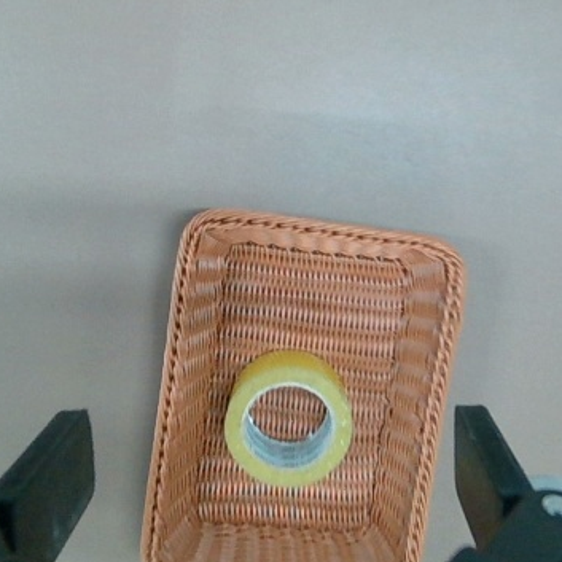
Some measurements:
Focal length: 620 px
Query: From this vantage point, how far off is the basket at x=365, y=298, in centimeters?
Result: 58.2 cm.
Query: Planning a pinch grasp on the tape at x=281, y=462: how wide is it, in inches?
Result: 4.3 in.
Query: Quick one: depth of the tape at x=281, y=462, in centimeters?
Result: 56.3 cm.
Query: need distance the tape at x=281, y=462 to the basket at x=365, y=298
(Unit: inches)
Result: 6.6 in.
